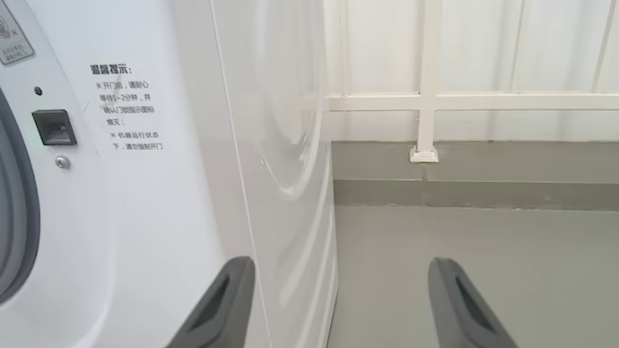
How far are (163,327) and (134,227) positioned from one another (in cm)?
8.5

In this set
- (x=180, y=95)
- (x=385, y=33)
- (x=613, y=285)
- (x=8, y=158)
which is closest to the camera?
(x=180, y=95)

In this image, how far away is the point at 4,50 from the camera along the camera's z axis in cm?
26.3

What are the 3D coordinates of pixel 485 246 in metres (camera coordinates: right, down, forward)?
(0.386, 0.158, 0.943)

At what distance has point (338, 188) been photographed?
3.735 ft

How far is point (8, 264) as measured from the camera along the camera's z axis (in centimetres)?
33.2

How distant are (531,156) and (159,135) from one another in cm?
116.1

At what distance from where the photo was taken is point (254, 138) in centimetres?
33.6

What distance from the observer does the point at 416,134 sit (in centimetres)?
128.5

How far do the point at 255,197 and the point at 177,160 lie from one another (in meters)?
0.093

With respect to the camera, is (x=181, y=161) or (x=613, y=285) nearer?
(x=181, y=161)

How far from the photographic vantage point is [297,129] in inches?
18.91

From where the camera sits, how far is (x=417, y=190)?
1108mm

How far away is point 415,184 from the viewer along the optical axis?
110.4 centimetres

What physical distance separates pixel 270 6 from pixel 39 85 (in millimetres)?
184

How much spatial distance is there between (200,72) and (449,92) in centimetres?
103.9

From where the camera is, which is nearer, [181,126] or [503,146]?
[181,126]

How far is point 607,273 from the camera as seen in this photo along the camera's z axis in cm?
82.5

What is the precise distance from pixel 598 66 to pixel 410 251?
0.644 meters

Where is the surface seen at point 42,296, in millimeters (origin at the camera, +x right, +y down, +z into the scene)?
(-213, 97, 345)

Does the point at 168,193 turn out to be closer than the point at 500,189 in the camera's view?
Yes

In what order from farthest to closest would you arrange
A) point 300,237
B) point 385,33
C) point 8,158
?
point 385,33 → point 300,237 → point 8,158

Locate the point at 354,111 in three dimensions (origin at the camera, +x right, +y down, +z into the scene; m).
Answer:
(0.119, -0.165, 1.207)
